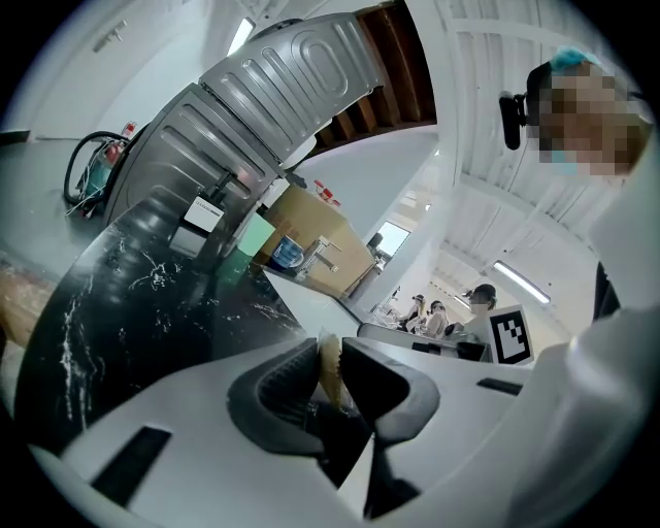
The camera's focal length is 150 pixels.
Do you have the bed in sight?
no
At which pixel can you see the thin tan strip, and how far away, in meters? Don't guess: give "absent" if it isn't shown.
(328, 363), 0.092 metres
